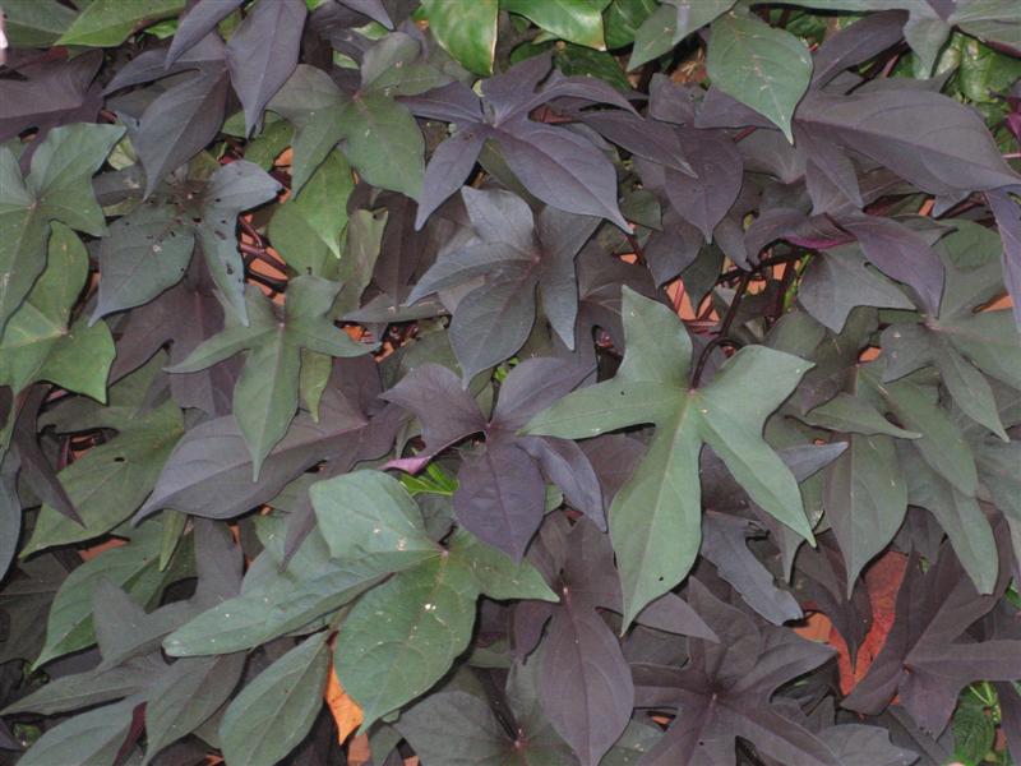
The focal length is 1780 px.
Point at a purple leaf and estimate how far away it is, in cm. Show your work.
Position in the image: (562, 169)
Edge pixels: (502, 128), (629, 229)
Span in the image = √((629 - 502)² + (229 - 128)²) = 162 px
Physical span ≈ 5.5 cm
Depth = focal length · physical span / span in the image = 1780 · 5.5 / 162 = 60.4 cm
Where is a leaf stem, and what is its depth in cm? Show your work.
Position in the image: (722, 330)
Edge pixels: (692, 387), (751, 272)
Span in the image = √((751 - 692)² + (387 - 272)²) = 129 px
Physical span ≈ 4.8 cm
Depth = focal length · physical span / span in the image = 1780 · 4.8 / 129 = 66.2 cm
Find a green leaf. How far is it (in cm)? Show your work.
Position in the image: (678, 443)
Edge pixels: (624, 627), (675, 315)
Span in the image = √((675 - 624)² + (627 - 315)²) = 316 px
Physical span ≈ 10.6 cm
Depth = focal length · physical span / span in the image = 1780 · 10.6 / 316 = 59.7 cm
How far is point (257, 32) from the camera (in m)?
0.601
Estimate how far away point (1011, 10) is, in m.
0.603
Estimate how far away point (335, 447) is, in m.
0.652
